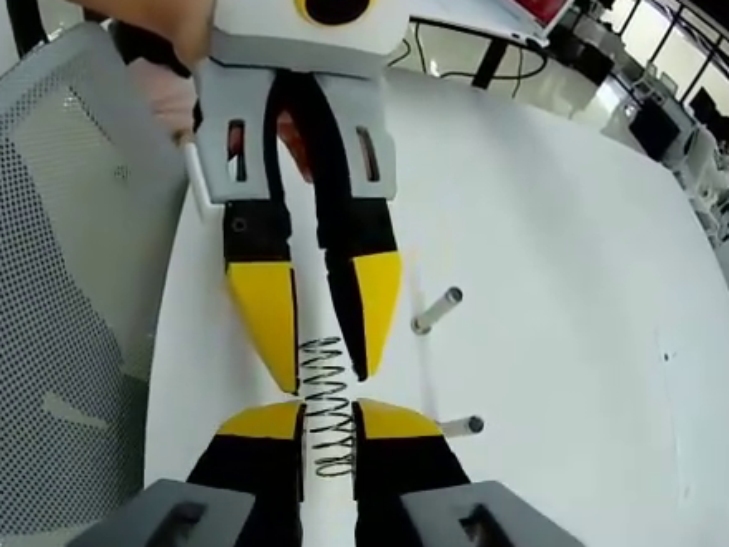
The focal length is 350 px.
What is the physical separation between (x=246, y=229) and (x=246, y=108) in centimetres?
4.8

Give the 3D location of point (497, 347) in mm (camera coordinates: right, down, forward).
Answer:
(115, 64, 283)

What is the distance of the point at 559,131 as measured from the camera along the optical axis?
54.0 cm

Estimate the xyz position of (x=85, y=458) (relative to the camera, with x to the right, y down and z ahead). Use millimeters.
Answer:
(-173, 126, 149)

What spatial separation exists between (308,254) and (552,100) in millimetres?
3469

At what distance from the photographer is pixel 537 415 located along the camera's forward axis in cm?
26.0

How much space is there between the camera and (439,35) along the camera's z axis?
2.63m

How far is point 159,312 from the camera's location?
222 mm

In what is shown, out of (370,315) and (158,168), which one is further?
(158,168)

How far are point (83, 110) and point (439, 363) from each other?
0.32 metres

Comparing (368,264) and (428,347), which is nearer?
(368,264)

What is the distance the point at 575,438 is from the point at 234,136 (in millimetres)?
351

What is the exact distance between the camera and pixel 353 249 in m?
0.13

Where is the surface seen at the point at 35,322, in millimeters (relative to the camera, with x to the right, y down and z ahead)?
(-184, 33, 133)

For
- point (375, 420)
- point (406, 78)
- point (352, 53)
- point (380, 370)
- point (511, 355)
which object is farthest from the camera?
point (406, 78)

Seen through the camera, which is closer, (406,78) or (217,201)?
(217,201)

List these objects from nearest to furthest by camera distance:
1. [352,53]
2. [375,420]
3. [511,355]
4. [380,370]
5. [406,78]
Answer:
[375,420] → [352,53] → [380,370] → [511,355] → [406,78]

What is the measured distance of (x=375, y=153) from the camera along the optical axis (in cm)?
14.1

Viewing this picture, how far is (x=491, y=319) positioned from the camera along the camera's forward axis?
29.6 cm

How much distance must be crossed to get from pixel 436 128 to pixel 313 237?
0.802 ft

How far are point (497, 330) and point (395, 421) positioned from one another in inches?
8.85

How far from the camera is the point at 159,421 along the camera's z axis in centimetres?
18.7

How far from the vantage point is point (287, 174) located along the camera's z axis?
1.034 ft
